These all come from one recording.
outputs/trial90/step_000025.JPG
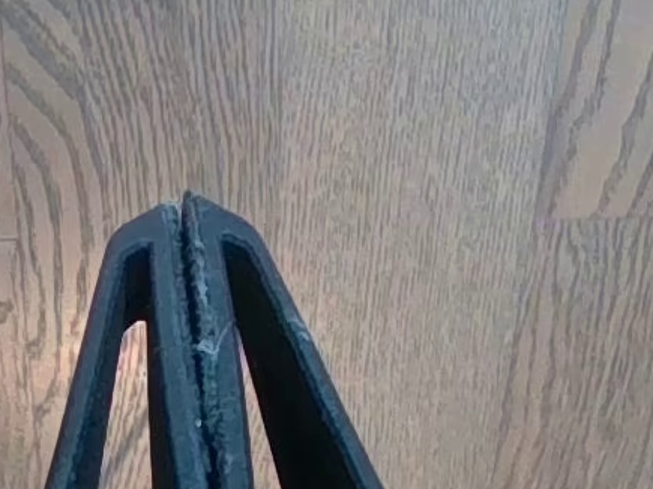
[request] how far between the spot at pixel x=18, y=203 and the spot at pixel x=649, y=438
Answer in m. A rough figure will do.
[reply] Approx. 0.36 m.
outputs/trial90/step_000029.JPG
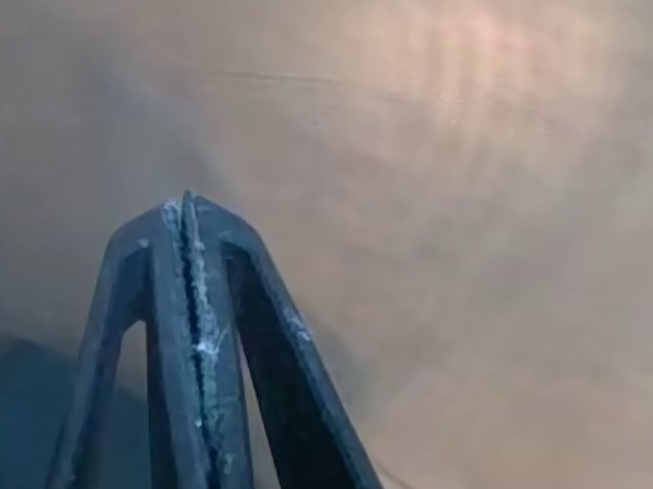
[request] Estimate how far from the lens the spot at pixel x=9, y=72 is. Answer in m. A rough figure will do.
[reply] Approx. 0.46 m.
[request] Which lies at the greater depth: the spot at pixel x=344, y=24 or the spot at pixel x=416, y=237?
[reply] The spot at pixel x=416, y=237.
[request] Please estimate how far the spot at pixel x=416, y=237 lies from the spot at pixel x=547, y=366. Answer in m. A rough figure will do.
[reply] Approx. 0.10 m.
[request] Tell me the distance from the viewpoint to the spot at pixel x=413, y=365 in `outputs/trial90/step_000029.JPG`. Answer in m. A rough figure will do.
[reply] Approx. 0.54 m.
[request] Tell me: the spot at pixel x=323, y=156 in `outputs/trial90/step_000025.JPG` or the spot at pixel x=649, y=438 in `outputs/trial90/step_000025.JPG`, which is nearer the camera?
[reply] The spot at pixel x=323, y=156 in `outputs/trial90/step_000025.JPG`.
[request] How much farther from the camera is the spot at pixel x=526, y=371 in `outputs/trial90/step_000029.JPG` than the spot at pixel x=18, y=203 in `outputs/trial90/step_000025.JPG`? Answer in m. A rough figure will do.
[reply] 0.08 m.
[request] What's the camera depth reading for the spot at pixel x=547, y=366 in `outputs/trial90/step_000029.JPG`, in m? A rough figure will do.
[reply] Approx. 0.52 m.
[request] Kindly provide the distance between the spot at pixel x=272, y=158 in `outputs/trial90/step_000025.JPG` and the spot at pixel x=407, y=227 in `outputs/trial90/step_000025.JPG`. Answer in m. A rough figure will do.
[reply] Approx. 0.08 m.
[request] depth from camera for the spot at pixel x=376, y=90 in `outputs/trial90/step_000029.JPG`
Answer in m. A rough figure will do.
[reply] Approx. 0.43 m.
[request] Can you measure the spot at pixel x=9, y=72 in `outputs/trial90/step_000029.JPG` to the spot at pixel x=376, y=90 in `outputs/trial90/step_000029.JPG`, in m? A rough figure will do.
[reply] Approx. 0.18 m.
